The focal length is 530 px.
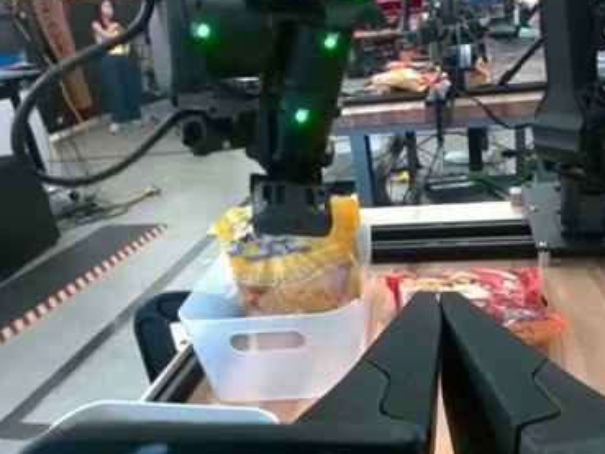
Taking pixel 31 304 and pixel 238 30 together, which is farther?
pixel 31 304

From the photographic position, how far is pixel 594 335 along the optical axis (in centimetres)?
42.1

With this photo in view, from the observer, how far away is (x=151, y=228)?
365.0 cm

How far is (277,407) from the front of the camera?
0.43 meters

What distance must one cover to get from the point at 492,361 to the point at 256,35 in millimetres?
313

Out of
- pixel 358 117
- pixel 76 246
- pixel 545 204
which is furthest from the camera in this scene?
pixel 76 246

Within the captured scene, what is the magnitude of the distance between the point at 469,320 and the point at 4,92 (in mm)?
4532

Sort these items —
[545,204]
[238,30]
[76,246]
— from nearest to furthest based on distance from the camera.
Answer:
[238,30]
[545,204]
[76,246]

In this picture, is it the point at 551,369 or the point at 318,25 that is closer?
the point at 551,369

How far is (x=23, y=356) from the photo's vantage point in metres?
2.41

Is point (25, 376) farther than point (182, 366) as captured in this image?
Yes

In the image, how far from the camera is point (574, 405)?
0.06m

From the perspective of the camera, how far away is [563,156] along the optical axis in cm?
51.5

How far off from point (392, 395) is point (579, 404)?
0.02 meters

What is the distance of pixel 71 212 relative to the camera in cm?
408.4

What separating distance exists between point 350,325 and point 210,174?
4.35m

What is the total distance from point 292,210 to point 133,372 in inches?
76.33

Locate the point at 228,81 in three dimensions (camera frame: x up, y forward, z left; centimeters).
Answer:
(10.3, 38.7, 5.0)

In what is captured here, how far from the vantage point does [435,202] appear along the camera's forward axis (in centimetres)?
258.1

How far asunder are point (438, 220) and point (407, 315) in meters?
0.62

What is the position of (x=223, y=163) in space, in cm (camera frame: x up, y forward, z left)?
(58.3, 503.5, 68.8)

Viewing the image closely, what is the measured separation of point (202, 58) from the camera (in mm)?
339

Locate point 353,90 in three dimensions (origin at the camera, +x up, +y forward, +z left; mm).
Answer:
(483, 1881, -185)
